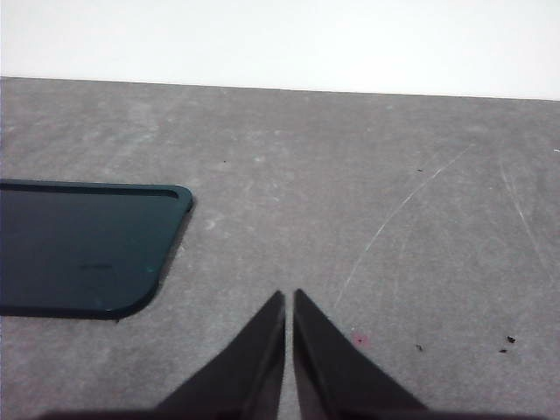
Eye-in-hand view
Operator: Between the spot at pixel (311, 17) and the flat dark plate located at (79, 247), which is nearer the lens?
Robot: The flat dark plate located at (79, 247)
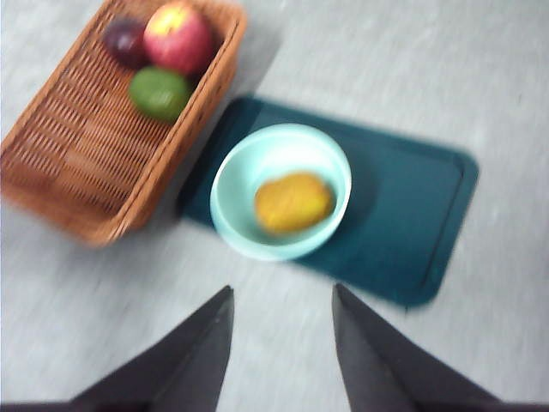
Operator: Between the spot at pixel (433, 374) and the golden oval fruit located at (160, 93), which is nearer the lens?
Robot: The spot at pixel (433, 374)
